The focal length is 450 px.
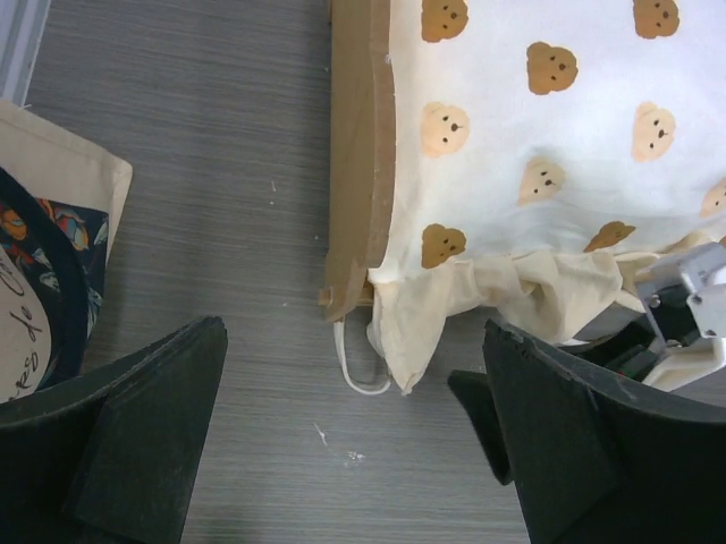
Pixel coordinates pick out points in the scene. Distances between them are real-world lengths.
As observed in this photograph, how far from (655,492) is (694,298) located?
15.0 cm

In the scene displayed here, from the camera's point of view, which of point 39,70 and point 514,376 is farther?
point 39,70

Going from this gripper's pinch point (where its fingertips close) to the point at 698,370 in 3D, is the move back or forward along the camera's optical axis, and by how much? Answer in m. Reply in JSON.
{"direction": "forward", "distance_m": 0.058}

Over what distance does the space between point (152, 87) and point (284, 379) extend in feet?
1.040

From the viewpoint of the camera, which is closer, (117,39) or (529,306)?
(529,306)

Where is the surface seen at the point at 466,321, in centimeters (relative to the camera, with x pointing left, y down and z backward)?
(-10.4, 4.7, -45.1)

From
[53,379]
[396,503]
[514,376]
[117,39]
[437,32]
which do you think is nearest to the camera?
[514,376]

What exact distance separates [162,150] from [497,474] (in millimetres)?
404

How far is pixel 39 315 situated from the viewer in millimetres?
250

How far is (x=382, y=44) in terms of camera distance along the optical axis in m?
0.204

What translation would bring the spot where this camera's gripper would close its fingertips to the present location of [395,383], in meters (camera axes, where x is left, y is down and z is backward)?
(-0.033, 0.087, -0.280)

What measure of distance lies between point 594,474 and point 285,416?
14.20 inches

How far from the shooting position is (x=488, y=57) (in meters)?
0.294

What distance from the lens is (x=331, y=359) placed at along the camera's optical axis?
1.393ft

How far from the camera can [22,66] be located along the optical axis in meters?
0.427

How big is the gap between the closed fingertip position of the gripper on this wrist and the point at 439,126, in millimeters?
193

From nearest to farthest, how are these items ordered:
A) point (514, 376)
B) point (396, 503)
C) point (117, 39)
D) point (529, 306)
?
point (514, 376)
point (529, 306)
point (396, 503)
point (117, 39)

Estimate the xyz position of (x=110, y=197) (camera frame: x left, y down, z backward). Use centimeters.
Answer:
(23.2, -7.0, -40.5)

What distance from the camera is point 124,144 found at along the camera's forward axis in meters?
0.428

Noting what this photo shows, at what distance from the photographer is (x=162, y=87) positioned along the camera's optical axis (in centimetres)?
44.3

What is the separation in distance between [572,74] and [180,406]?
1.004 ft

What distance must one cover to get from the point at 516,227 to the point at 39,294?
12.14 inches

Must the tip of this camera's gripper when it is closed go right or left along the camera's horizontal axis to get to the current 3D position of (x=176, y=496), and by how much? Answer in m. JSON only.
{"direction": "left", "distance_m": 0.043}

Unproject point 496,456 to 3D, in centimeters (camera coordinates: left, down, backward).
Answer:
(-8.2, 11.2, -27.4)

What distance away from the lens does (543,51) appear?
29.4cm

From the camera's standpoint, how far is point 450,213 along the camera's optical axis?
301 millimetres
